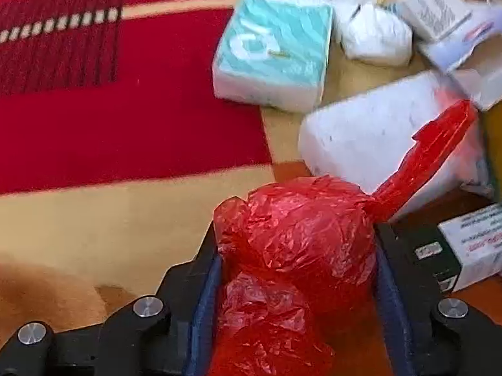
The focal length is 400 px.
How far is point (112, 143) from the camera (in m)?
0.199
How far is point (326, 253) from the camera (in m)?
0.104
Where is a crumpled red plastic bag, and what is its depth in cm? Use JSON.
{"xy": [299, 253], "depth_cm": 10.3}
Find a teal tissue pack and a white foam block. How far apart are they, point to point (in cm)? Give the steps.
Teal tissue pack: at (273, 46), depth ≈ 21.5 cm
White foam block: at (370, 137), depth ≈ 18.6 cm
Difference across the image ≈ 6.9 cm
Depth difference = 21.5 - 18.6 = 2.9 cm
Distance = √(difference across the image² + depth difference²) = √(6.9² + 2.9²) = 7.5 cm
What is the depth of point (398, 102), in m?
0.202
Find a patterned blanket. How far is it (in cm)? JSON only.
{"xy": [46, 40], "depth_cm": 23.6}
